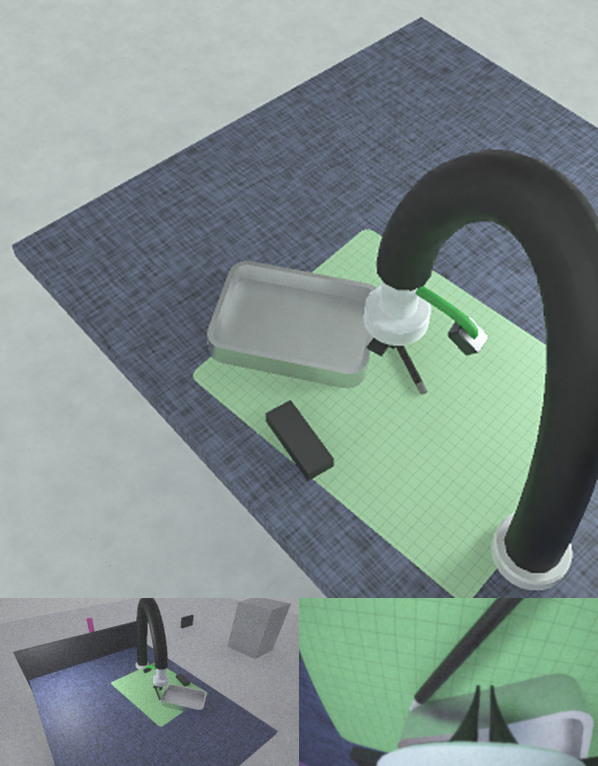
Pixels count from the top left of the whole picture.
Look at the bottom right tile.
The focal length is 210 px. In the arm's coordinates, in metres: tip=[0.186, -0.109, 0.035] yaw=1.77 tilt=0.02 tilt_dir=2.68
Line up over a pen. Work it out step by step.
Pen: at (483, 627)
Spot straight below the gripper: (485, 659)
Offset right in the picture: about -0.001 m
Offset up in the picture: about 0.030 m
Picture right, in the arm's axes = (cos(yaw), sin(yaw)) = (cos(1.77), sin(1.77)) = (-0.198, 0.980)
Picture up, in the arm's axes = (-sin(yaw), cos(yaw)) = (-0.980, -0.198)
Move = offset right * picture right + offset up * picture up = -0.001 * (-0.198, 0.980) + 0.030 * (-0.980, -0.198) = (-0.029, -0.007) m
Goal = tip + move = (0.186, -0.109) + (-0.029, -0.007) = (0.157, -0.116) m
Distance to move = sqrt((-0.029)^2 + (-0.007)^2) = 0.030 m
Lined up to begin with (within 0.02 m)? 0.030 >= 0.02, so no
